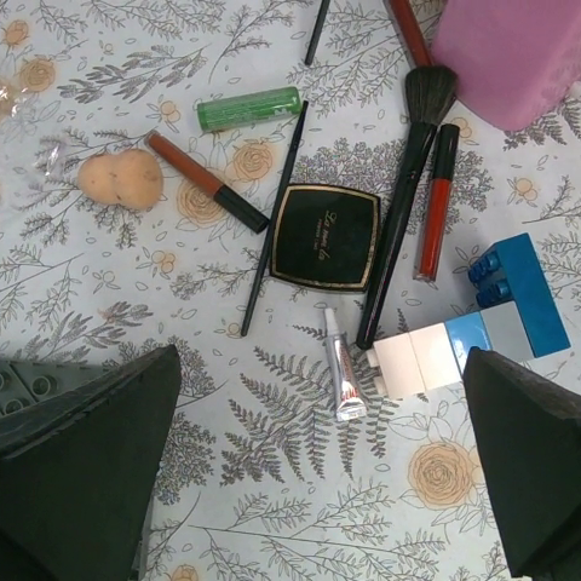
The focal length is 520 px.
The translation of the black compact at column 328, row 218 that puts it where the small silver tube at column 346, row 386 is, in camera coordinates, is 1 centimetre to the right, 10 centimetres down and 0 centimetres back.
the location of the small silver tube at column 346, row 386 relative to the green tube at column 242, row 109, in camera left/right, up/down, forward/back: 7 centimetres to the right, 18 centimetres down and 2 centimetres back
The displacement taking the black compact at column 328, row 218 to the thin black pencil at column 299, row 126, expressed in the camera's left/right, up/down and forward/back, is 2 centimetres to the left, 7 centimetres up and 3 centimetres forward.
